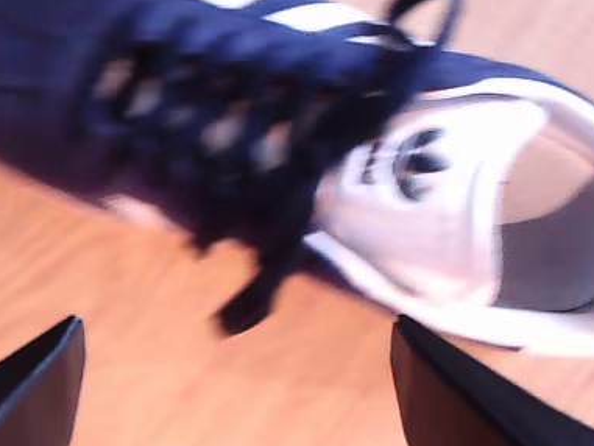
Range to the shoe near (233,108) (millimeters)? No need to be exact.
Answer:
189 millimeters
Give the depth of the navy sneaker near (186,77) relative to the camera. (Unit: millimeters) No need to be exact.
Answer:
190 millimeters
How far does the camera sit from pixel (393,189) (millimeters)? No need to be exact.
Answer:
184 millimeters
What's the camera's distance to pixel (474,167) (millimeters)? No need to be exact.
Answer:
181 millimeters
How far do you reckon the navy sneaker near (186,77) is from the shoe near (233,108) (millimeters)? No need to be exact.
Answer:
16 millimeters
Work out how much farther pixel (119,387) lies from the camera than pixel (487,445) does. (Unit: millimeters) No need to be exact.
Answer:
165 millimeters
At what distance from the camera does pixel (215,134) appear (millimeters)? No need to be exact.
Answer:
190 millimeters
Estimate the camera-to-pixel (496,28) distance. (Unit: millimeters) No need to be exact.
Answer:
277 millimeters
